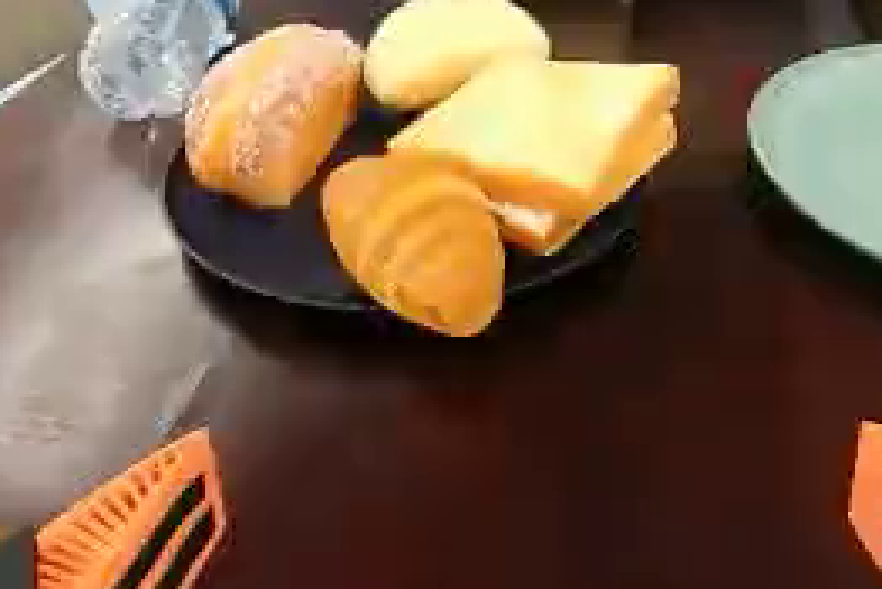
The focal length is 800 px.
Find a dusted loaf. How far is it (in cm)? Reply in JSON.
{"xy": [270, 112], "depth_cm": 39.0}
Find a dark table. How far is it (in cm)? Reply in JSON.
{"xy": [506, 567], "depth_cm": 25.7}
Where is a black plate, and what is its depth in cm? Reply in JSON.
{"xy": [244, 257], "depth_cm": 36.8}
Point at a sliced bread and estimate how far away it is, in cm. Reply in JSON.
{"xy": [553, 139], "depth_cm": 37.5}
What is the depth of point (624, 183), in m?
0.387
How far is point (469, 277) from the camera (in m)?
0.299
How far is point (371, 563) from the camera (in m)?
0.259
